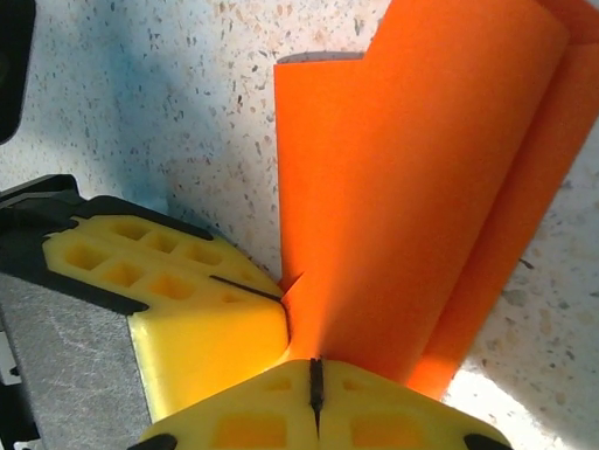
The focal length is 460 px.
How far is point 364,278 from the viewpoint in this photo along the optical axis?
0.083 metres

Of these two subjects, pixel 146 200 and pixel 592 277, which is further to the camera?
pixel 146 200

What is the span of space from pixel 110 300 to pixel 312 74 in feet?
0.221

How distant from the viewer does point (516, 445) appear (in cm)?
9.0

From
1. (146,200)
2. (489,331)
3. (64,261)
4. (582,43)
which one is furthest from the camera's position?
(146,200)

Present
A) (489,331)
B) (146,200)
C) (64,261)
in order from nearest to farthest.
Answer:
(489,331) < (64,261) < (146,200)

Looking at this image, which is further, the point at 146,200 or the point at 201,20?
the point at 146,200

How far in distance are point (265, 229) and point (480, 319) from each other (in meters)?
0.064

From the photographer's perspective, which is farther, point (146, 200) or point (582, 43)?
point (146, 200)

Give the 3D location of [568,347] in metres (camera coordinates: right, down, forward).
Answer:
(0.047, 0.021, 0.079)

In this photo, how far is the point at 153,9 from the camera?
0.145 metres

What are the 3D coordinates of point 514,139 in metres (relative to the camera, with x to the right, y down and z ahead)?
(0.032, -0.013, 0.067)

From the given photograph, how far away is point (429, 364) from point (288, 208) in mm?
50

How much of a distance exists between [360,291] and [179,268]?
5.7cm

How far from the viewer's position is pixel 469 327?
0.294 ft

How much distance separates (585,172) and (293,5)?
0.071 meters

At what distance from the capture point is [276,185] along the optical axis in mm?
123

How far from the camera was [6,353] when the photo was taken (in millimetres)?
115

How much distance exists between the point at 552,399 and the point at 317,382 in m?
0.044

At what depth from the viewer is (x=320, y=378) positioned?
81 millimetres

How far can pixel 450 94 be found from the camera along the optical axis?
0.216ft

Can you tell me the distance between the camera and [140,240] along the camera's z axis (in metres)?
0.129

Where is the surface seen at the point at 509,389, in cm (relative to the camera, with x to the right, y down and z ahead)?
(4.1, 3.2, 8.9)
